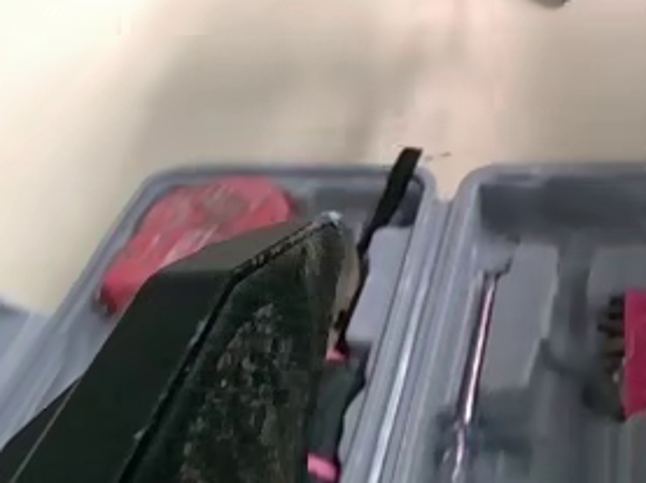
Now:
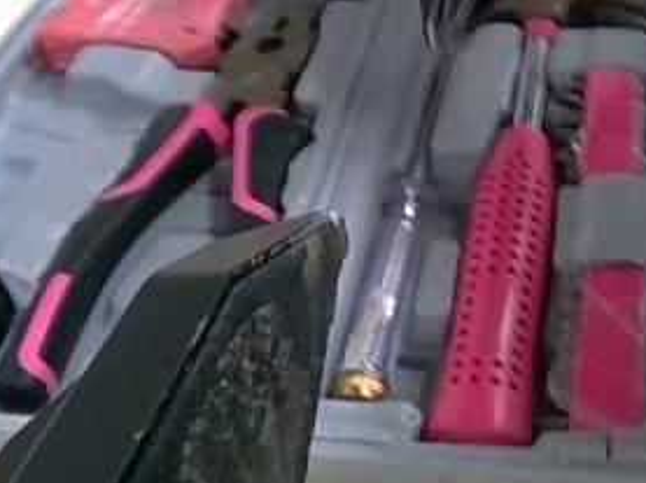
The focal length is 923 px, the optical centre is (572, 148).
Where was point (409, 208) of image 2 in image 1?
[460, 454]
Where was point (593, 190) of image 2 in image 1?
[636, 427]
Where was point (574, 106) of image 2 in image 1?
[614, 332]
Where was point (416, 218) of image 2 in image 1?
[467, 463]
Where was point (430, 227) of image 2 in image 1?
[481, 473]
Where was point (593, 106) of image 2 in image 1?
[631, 331]
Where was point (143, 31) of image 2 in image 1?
hidden
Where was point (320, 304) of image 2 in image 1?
on the gripper
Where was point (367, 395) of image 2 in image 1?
out of view
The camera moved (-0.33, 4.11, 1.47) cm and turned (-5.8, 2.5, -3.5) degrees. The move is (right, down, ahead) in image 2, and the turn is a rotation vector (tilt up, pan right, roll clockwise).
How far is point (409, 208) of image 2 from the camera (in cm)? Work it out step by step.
In image 1: (460, 454)
Lens distortion: small
With the camera's turn undone = (460, 454) rotated by (5.8, -2.5, 3.5) degrees = (407, 347)
Parallax in y = 347 - 208 = 139 px
Pixels from centre = 347 - 148 = 199 px
Depth = (focal length × move down - pixels from centre × move ahead) / parallax = (923 × 4.11 - 199 × 1.47) / 139 = (3793.53 - 292.53) / 139 = 3501 / 139 = 25.2 cm
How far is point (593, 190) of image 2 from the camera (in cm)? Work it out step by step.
In image 1: (636, 427)
Lens distortion: small
With the camera's turn undone = (636, 427) rotated by (5.8, -2.5, 3.5) degrees = (581, 329)
Parallax in y = 329 - 190 = 139 px
Pixels from centre = 329 - 148 = 181 px
Depth = (focal length × move down - pixels from centre × move ahead) / parallax = (923 × 4.11 - 181 × 1.47) / 139 = (3793.53 - 266.07) / 139 = 3527.46 / 139 = 25.4 cm
